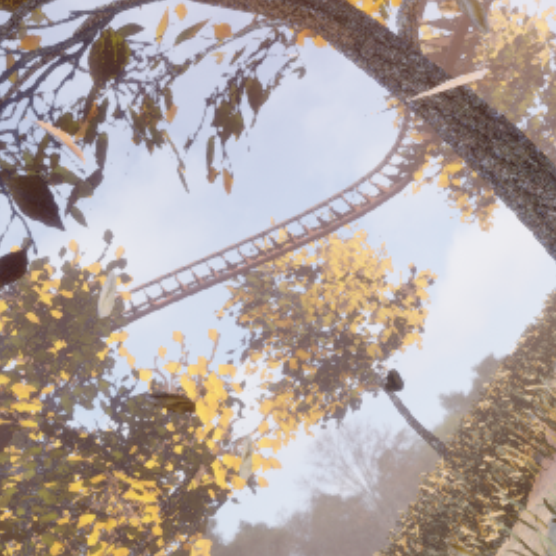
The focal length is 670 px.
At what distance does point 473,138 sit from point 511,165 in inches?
11.7

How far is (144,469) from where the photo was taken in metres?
22.5

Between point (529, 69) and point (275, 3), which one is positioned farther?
point (529, 69)

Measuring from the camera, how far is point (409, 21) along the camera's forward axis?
15.1 ft

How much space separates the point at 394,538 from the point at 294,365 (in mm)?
8952

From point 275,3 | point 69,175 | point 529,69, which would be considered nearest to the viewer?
point 275,3

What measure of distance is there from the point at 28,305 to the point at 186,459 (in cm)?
886

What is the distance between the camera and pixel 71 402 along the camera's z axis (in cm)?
2672

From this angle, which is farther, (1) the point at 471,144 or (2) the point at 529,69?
(2) the point at 529,69

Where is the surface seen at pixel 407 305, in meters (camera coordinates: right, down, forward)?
(6.32, 1.03, 33.18)

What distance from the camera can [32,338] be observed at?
2611 centimetres

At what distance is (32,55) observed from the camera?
13.7 feet

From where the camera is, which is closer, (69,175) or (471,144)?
(471,144)

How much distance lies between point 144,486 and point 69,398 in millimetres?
7692

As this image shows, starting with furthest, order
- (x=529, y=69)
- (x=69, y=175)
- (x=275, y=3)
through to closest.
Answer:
(x=529, y=69), (x=69, y=175), (x=275, y=3)

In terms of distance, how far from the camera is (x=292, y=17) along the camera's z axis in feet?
14.1

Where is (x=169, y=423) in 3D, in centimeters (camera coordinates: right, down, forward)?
(-390, 497, 2519)

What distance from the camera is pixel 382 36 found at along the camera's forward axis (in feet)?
14.6

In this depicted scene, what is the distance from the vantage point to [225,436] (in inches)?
1075

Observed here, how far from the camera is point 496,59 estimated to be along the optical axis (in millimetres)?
26045

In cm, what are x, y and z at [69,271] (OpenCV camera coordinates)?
(-855, -49, 2770)

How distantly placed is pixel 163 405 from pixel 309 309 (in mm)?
29056

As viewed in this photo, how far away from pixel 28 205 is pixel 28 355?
76.0 ft
